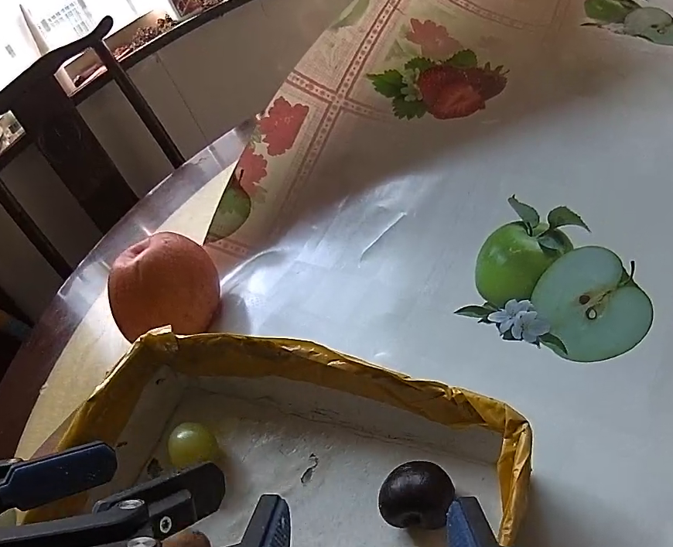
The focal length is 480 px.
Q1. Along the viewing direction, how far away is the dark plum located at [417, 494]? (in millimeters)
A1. I'd say 148 millimeters.

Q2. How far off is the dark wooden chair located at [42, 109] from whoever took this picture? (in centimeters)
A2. About 86.7 centimeters.

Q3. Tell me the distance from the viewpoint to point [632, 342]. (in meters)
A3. Estimated at 0.176 meters.

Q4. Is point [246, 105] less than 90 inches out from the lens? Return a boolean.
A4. true

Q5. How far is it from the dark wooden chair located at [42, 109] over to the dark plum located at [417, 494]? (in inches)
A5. Somewhere around 42.8 inches.

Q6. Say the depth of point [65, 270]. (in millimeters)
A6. Roughly 993 millimeters from the viewpoint.

